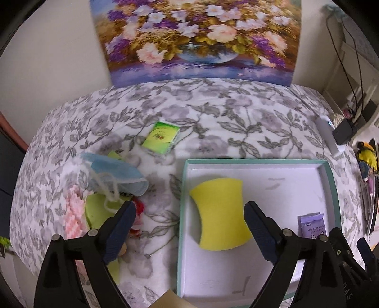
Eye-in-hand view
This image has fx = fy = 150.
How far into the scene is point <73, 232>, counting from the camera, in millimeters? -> 182 millimeters
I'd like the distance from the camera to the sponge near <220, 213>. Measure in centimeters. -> 18.0 centimeters
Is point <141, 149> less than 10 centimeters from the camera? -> no
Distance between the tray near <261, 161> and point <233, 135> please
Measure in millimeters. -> 84 millimeters
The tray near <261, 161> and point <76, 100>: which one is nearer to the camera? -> the tray near <261, 161>
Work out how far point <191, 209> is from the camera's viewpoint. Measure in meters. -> 0.214 meters
